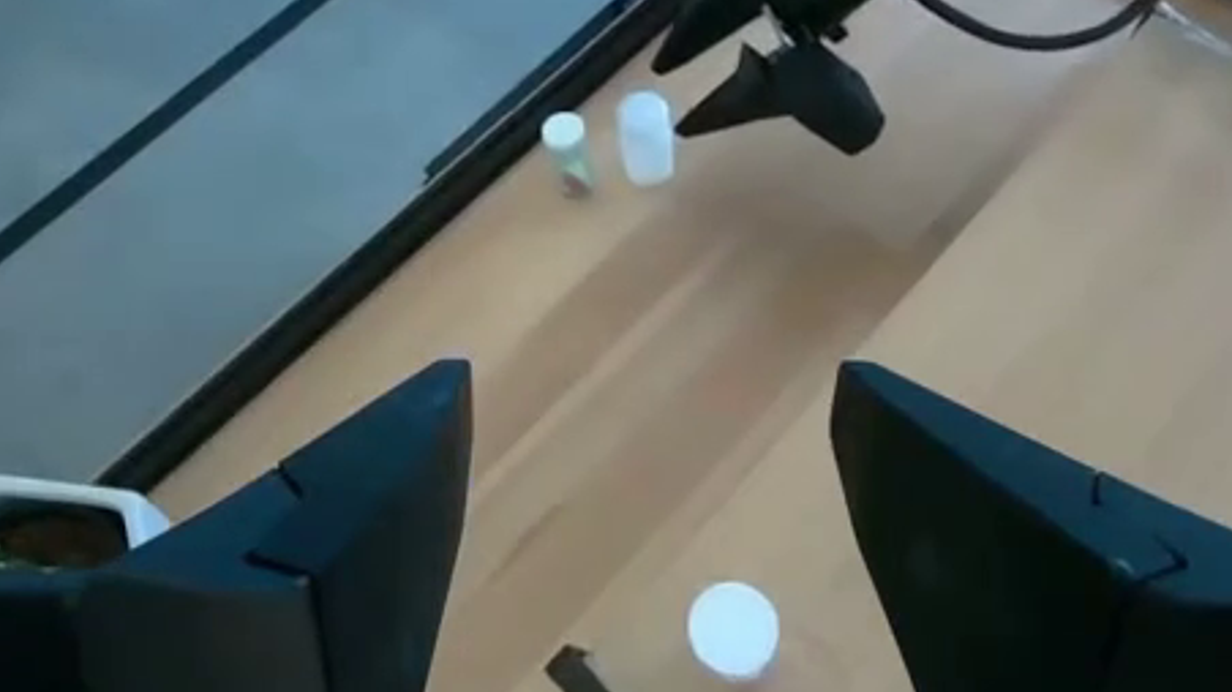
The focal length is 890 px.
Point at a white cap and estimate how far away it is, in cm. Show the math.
Position in the image: (734, 619)
Edges: (733, 584), (733, 679)
Size in the image = 679 - 584 = 95 px
Actual size ~ 2.6 cm
Depth = focal length * actual size / size in the image = 890 * 2.6 / 95 = 24.4 cm
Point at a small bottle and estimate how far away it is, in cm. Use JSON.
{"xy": [565, 129], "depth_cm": 54.8}
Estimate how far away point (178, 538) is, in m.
0.07
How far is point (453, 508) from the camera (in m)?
0.10
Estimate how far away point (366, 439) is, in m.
0.08
